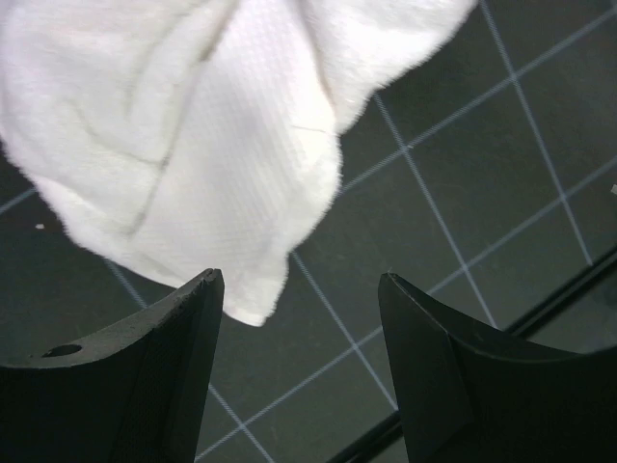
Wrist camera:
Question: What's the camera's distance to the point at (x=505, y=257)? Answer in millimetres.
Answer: 310

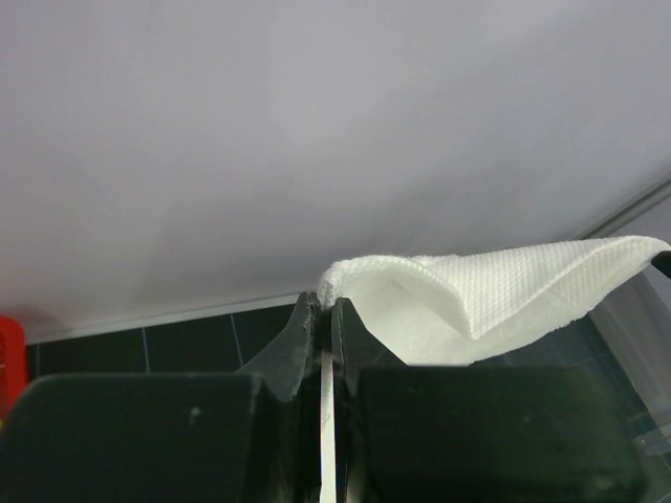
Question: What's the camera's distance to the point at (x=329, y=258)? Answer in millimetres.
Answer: 533

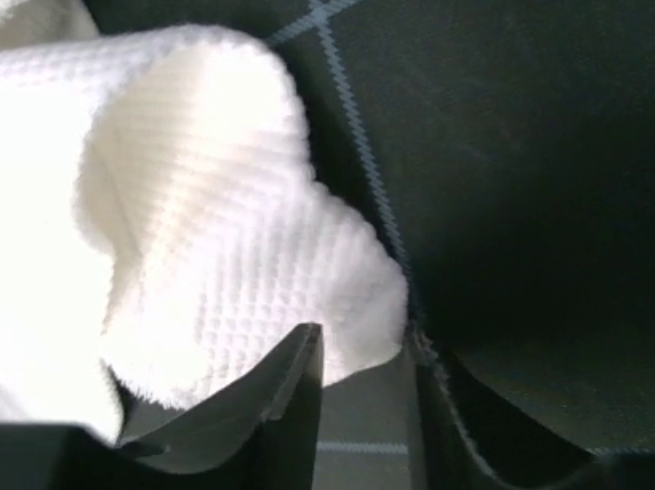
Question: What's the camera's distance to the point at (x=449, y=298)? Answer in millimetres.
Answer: 140

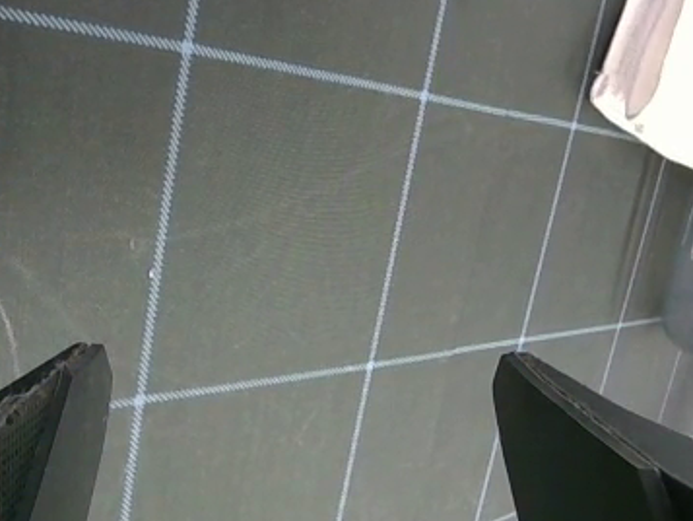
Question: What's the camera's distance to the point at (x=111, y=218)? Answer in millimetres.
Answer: 213

